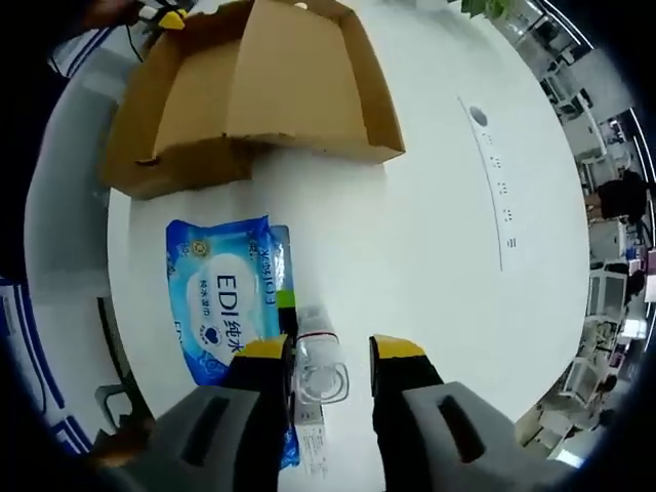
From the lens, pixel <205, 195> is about 8.2 in away.
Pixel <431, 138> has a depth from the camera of 9.4 in.
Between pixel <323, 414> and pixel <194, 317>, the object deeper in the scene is pixel <323, 414>.
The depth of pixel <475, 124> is 9.9 in.
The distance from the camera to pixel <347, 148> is 7.4 in.
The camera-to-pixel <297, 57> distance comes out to 6.8 in.
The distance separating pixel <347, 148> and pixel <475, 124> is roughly 9.9 in.
